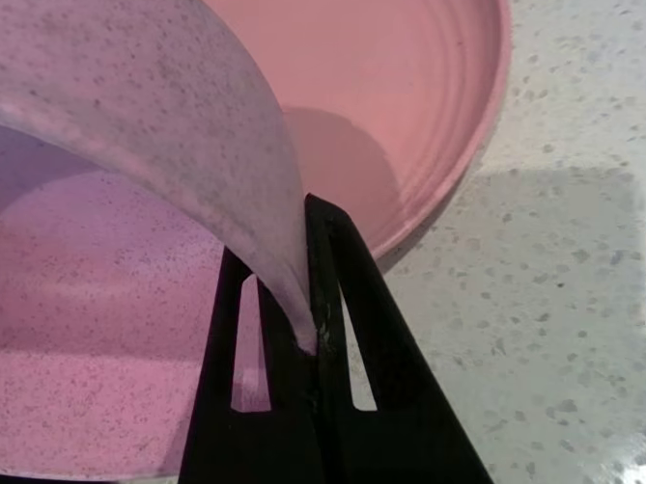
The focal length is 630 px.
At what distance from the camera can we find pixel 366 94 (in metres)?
0.250

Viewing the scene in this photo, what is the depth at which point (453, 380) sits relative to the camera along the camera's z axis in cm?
20.4

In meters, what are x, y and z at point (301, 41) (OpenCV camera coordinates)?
(-0.011, -0.085, 0.270)

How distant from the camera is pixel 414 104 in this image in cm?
24.1

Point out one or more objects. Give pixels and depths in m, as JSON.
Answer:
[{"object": "pink plate", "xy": [373, 35], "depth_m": 0.259}]

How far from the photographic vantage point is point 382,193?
23.1cm

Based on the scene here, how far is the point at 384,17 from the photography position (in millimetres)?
259

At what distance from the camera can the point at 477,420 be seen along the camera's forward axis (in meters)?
0.198

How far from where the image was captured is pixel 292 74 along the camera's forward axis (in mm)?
265

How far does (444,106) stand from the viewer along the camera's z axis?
0.233 m
